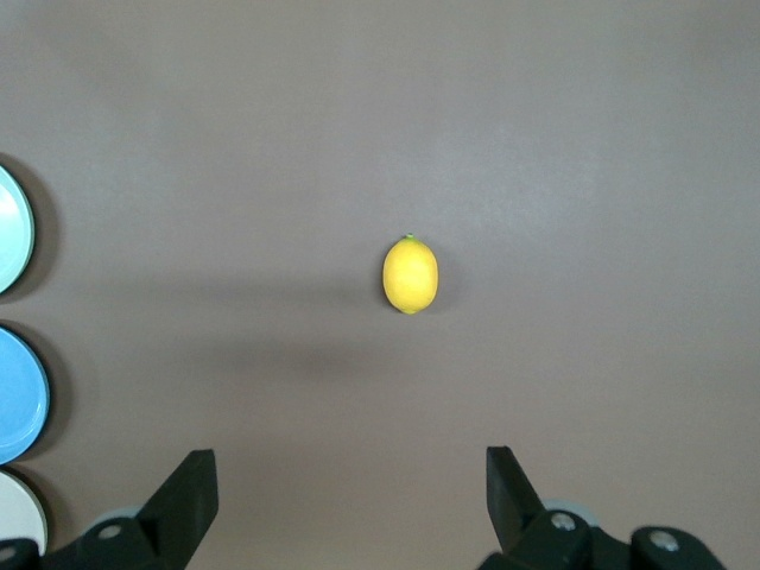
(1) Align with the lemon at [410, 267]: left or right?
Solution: right
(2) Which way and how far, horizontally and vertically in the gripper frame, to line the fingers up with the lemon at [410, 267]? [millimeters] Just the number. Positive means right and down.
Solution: 44, -40
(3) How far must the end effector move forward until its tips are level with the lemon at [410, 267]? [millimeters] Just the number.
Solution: 352
